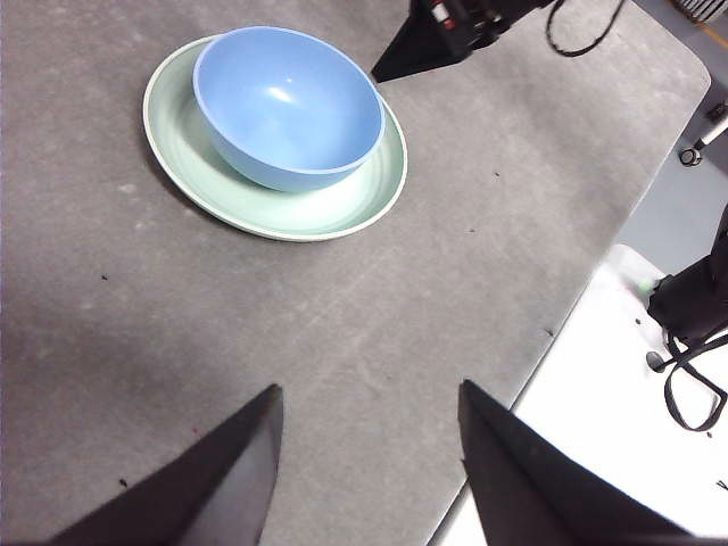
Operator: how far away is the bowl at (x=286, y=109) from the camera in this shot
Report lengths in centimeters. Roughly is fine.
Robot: About 42 centimeters from the camera.
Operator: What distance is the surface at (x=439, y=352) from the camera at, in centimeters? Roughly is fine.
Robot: 38 centimeters.
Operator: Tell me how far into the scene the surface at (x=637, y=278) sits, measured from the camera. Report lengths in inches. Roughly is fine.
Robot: 19 inches from the camera.
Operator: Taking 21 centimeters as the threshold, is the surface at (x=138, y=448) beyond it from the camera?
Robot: Yes
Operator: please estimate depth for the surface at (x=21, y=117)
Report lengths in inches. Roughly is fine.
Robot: 14 inches, roughly.
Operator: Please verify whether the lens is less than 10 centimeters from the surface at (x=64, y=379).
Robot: No
